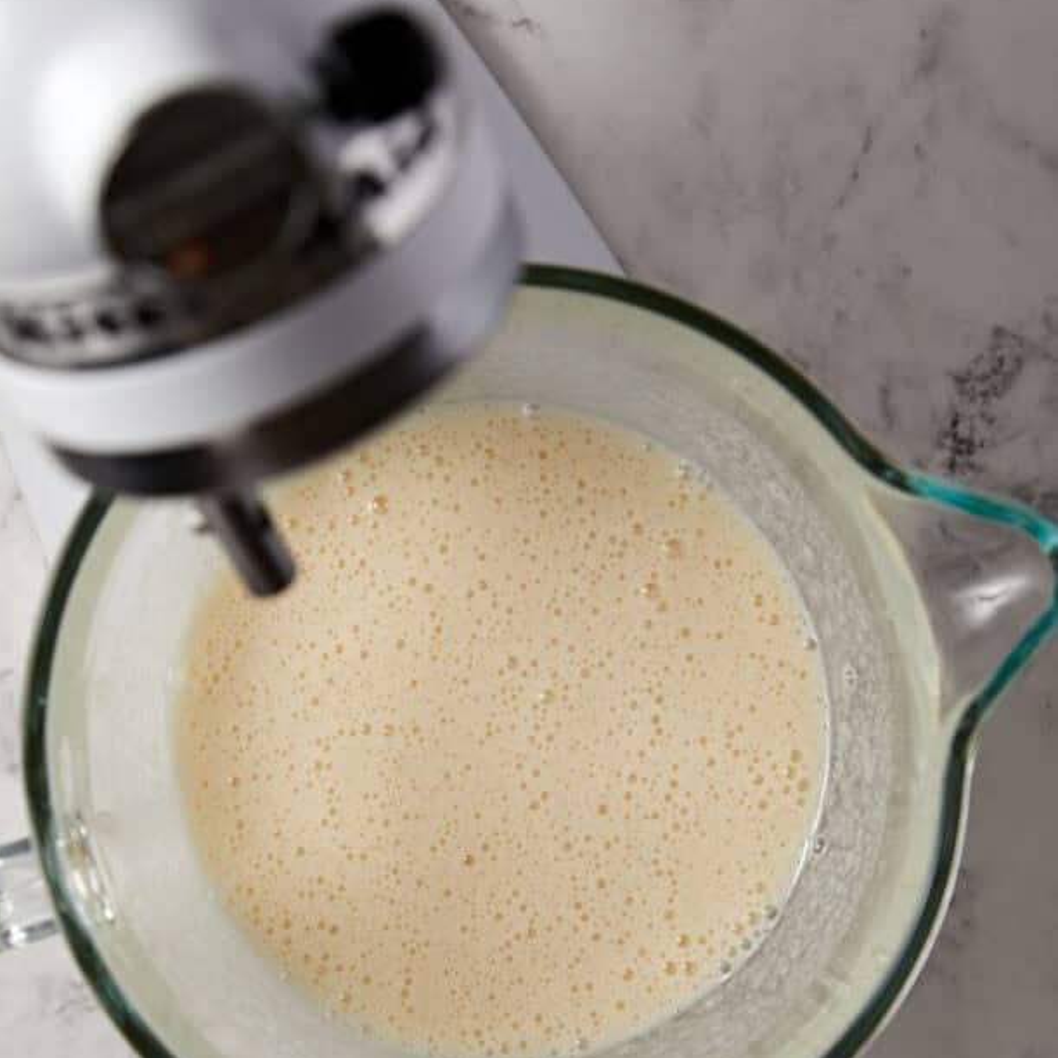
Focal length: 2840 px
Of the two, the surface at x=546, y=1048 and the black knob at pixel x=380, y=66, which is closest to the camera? That's the black knob at pixel x=380, y=66.
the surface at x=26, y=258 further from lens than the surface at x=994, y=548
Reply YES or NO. NO.
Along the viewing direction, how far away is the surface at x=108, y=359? 543 millimetres or so.
